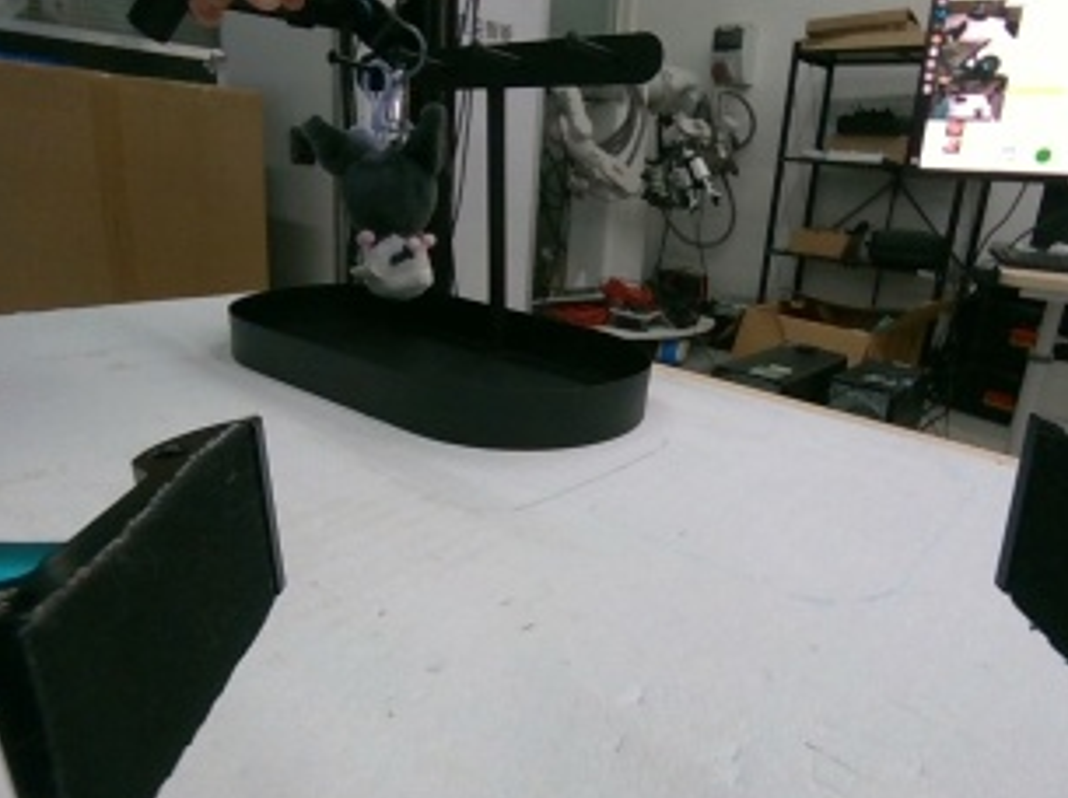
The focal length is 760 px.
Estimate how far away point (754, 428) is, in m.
0.415
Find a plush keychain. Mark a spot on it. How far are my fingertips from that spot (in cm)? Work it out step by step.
Where the fingertips would meet: at (616, 473), depth: about 11.2 cm
Plush keychain: at (390, 173), depth: about 50.5 cm
Ahead = object depth - fingertip depth = 50.5 - 11.2 = 39.3 cm
Right of the fingertips: about -11.8 cm
Down from the fingertips: about -17.1 cm
Distance = sqrt(ahead^2 + right^2 + down^2) = sqrt(39.3^2 + (-11.8)^2 + (-17.1)^2) = 44.5 cm
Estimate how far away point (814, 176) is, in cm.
327.7
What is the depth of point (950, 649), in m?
0.233
